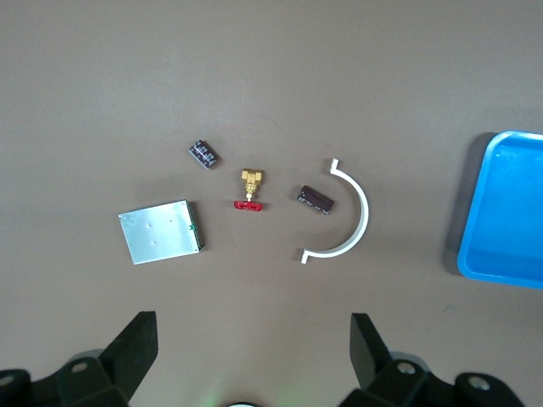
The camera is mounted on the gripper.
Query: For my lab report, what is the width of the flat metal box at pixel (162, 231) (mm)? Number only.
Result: 133
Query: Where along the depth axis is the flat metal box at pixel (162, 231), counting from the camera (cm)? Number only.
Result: 59.3
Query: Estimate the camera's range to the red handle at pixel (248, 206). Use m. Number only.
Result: 0.572
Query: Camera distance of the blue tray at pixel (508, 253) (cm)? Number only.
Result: 60.2
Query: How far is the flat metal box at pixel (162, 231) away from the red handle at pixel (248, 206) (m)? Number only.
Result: 0.164
